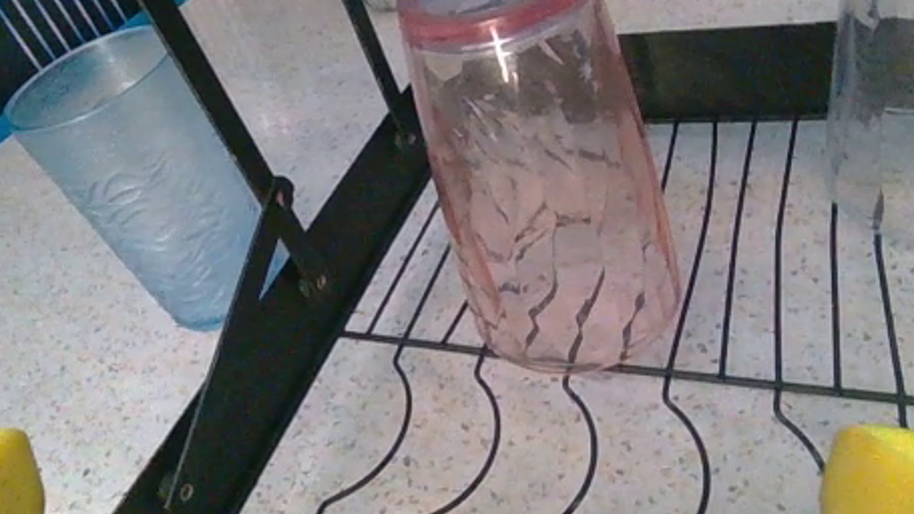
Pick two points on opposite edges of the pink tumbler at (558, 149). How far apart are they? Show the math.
Physical span ≈ 6.8 cm
Opposite edges: (437, 183), (640, 127)
Span in the image = √((640 − 437)² + (183 − 127)²) = 211 px
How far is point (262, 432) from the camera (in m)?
0.294
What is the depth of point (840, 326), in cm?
29.5
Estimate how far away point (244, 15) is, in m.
0.737
